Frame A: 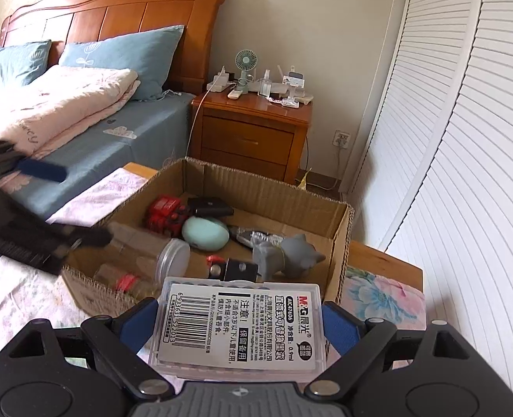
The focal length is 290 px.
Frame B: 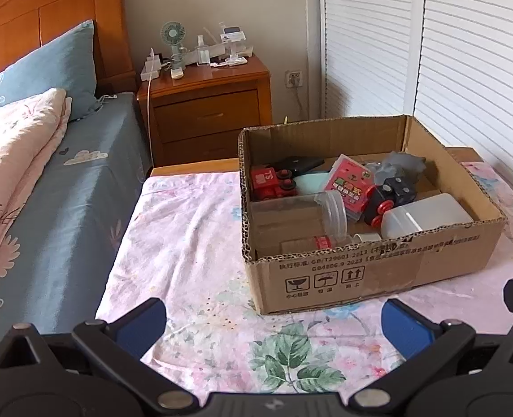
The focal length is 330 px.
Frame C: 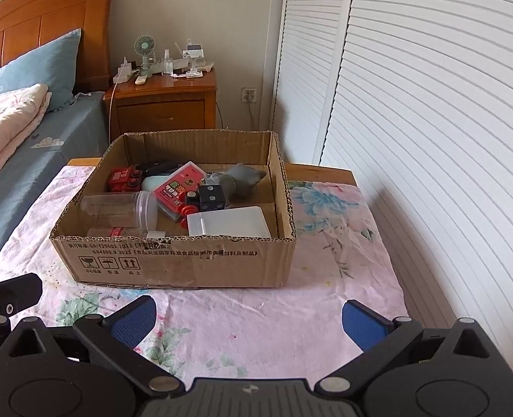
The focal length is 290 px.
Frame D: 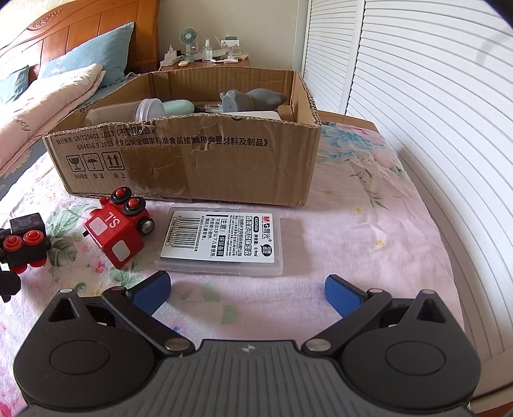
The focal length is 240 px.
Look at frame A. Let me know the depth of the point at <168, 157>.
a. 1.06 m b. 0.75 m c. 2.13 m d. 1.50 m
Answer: a. 1.06 m
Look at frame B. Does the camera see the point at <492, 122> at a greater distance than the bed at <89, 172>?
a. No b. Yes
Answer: a. No
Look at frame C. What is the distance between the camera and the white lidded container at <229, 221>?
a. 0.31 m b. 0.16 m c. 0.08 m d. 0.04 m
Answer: a. 0.31 m
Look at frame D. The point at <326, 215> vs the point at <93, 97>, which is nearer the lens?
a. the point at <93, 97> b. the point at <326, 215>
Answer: b. the point at <326, 215>
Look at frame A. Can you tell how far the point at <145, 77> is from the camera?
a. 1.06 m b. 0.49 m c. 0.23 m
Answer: a. 1.06 m
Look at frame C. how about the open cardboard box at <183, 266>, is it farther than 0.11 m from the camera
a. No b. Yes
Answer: b. Yes
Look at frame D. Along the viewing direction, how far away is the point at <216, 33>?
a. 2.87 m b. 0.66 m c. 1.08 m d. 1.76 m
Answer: c. 1.08 m
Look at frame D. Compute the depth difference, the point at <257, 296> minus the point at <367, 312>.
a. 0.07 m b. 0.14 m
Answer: a. 0.07 m
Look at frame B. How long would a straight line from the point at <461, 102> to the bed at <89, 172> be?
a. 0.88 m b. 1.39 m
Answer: a. 0.88 m
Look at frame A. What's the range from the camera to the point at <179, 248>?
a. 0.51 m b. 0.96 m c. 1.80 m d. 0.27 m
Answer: d. 0.27 m
